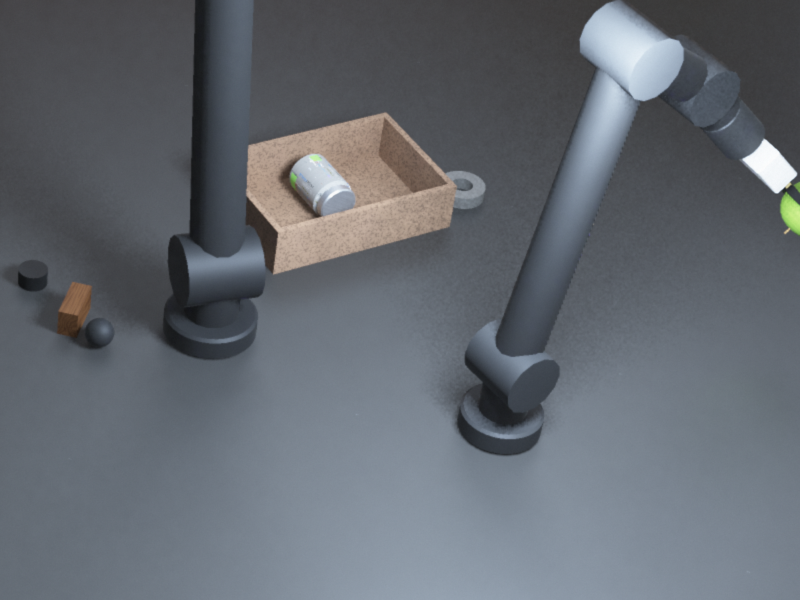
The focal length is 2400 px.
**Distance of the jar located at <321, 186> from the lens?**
Approx. 3.48 m

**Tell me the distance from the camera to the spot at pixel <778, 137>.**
Approx. 3.85 m

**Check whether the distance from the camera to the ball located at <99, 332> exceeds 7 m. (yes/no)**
No

